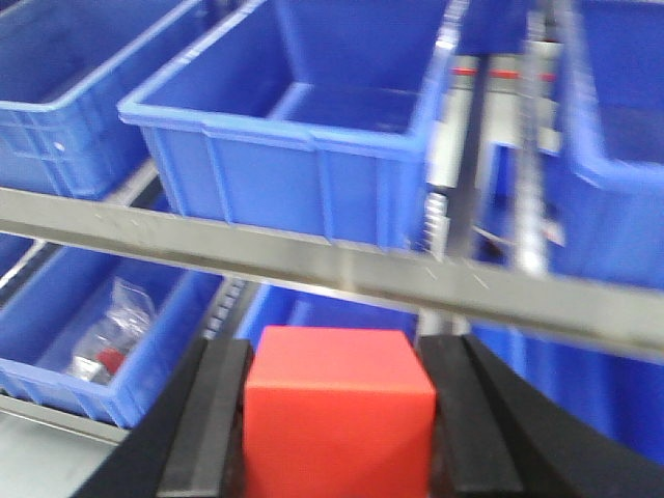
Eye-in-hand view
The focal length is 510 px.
nearer of the red cube seen at (337, 410) and pixel (648, 303) = red cube seen at (337, 410)
depth at pixel (165, 188) (metres) = 0.68
pixel (89, 300) z-depth (metres) = 1.32
Distance (the red cube seen at (337, 410), pixel (71, 94)) (metres) = 0.70
pixel (71, 94) distance from lens (metres) = 0.67
